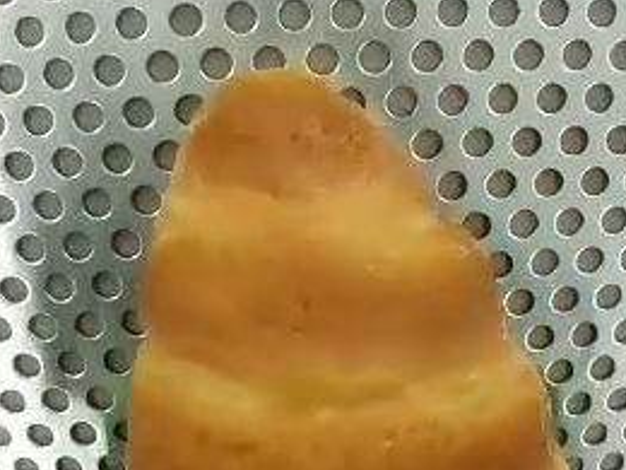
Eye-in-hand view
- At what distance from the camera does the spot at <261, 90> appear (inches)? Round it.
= 4
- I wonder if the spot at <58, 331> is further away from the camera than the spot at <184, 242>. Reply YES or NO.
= YES.
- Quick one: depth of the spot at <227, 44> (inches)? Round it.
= 5
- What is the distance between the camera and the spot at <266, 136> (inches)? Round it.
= 4
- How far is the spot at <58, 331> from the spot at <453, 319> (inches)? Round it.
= 3
